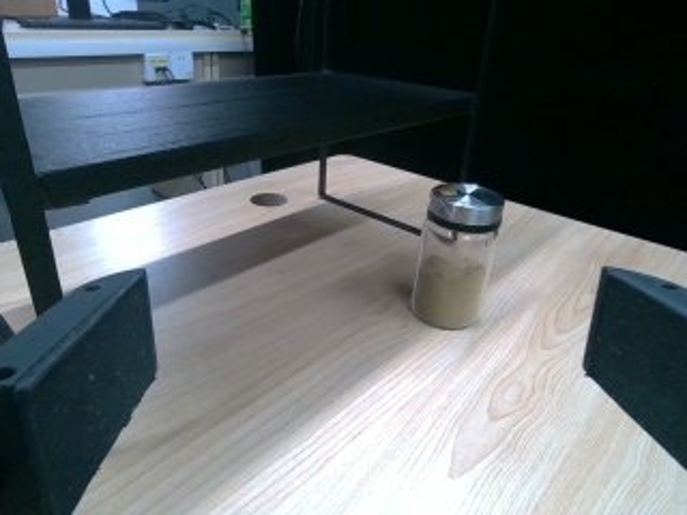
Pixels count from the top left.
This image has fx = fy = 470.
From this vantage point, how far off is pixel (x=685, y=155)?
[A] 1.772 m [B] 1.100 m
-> [B] 1.100 m
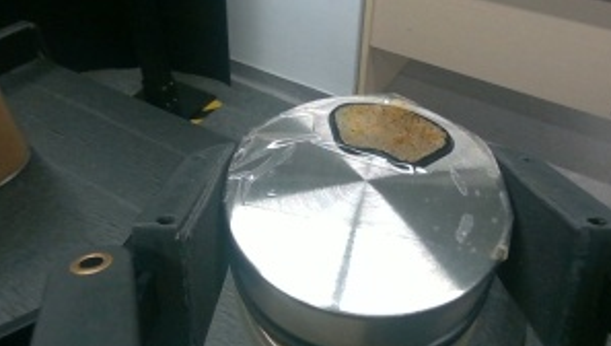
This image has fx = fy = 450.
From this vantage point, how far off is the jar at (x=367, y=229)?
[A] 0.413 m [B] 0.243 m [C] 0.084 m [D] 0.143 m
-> [C] 0.084 m
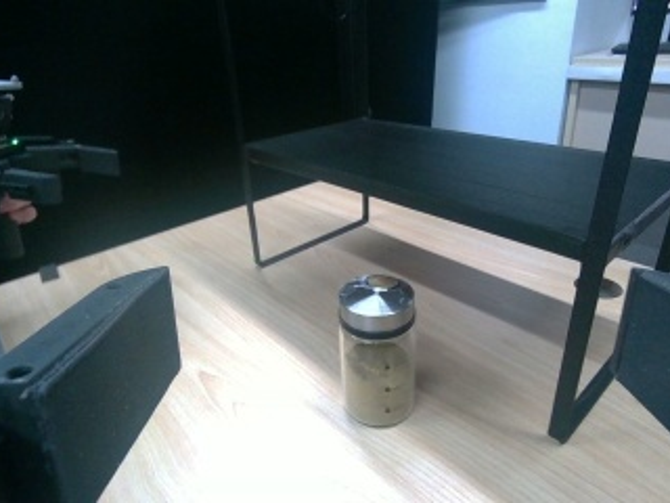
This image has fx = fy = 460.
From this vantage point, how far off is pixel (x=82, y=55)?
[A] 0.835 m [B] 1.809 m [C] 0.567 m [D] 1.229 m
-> [D] 1.229 m
